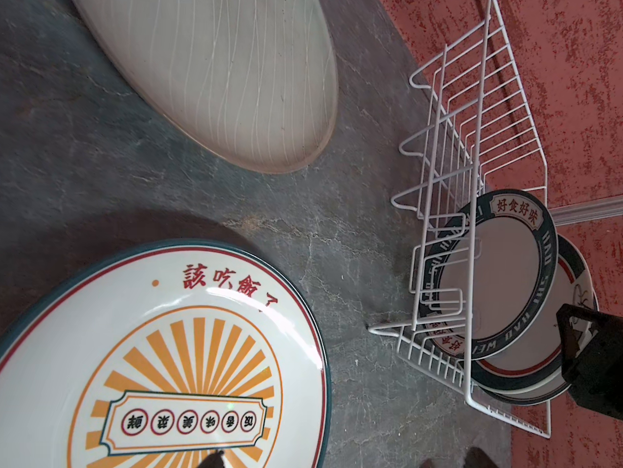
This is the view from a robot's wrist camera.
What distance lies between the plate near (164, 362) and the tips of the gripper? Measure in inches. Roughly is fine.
5in
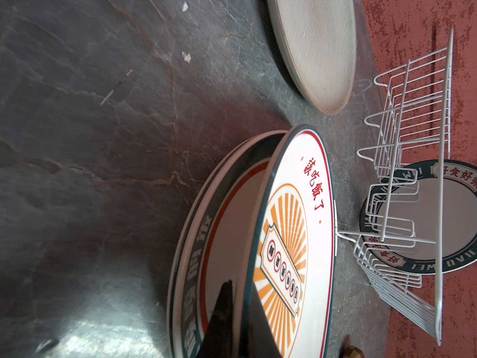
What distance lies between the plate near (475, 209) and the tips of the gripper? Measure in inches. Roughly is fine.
14in
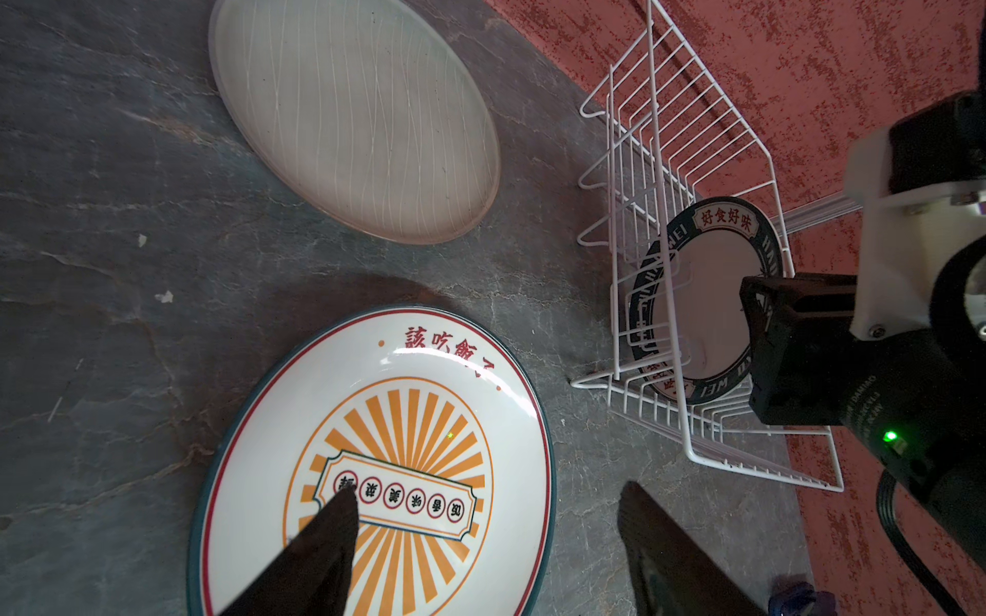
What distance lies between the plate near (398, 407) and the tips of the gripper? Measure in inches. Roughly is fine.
5in
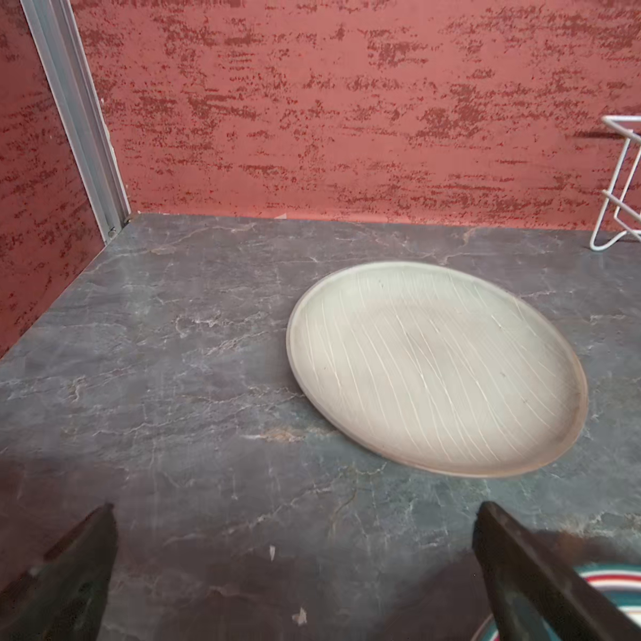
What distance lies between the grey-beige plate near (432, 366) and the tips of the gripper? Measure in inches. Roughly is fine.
8in
